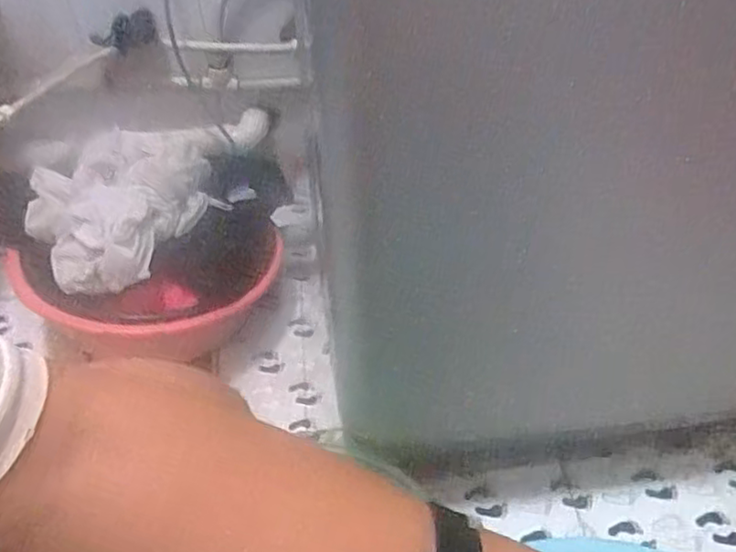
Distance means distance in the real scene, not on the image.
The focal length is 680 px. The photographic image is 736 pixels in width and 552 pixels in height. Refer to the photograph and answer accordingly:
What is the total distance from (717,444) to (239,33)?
982 millimetres

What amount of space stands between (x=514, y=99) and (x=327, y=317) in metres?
0.438

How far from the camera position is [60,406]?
9.94 inches

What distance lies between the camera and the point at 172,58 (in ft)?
3.765

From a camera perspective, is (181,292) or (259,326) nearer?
(181,292)

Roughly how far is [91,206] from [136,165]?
100 millimetres

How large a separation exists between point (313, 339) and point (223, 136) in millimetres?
427

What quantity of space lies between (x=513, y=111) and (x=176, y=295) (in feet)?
1.518

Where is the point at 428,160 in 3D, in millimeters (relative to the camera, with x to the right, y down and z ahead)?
(92, -175, 1026)

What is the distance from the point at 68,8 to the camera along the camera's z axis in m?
1.142

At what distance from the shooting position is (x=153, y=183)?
2.862ft

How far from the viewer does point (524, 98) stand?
71.8 centimetres

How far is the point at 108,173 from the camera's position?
0.882m

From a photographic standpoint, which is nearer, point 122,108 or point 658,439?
point 658,439

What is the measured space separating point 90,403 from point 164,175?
2.161 ft

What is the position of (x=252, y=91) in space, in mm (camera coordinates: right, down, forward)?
(-200, -321, 1177)

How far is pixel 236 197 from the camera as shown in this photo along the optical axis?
951mm

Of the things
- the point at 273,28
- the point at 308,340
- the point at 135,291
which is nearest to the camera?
the point at 135,291

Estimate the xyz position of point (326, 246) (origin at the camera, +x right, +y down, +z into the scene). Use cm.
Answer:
(-6.6, -4.8, 108.3)

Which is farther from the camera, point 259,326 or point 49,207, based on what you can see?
point 259,326

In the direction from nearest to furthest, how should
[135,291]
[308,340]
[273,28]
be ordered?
[135,291] < [308,340] < [273,28]

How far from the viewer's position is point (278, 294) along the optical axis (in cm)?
103.7

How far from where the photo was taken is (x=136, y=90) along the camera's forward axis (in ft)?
3.922
